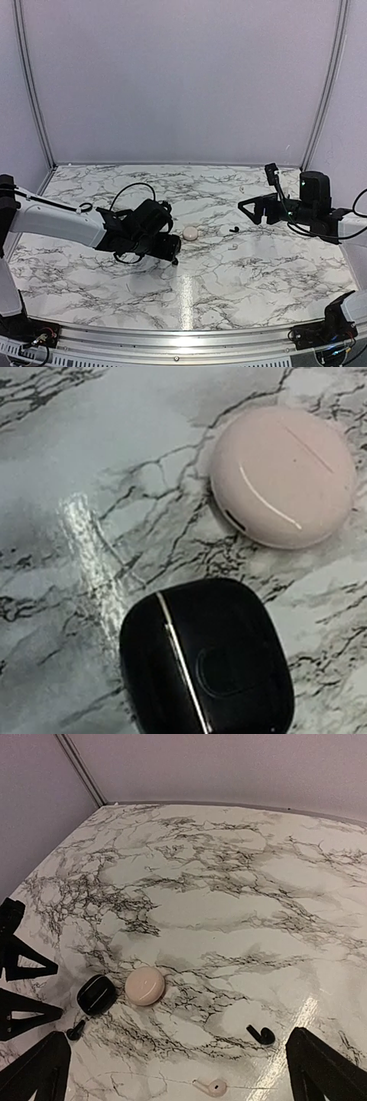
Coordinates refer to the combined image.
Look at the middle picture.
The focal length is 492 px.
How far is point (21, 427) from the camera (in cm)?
16.4
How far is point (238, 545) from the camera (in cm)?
16.2
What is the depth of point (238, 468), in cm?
14.9
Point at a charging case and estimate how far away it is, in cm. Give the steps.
Position in the image: (284, 476)
Opposite edges: (210, 460), (354, 495)
Apparent size = sqrt((354 - 210)^2 + (495 - 460)^2) = 148 px
Physical size: about 4.8 cm
Depth = focal length * physical size / apparent size = 492 * 4.8 / 148 = 16.0 cm
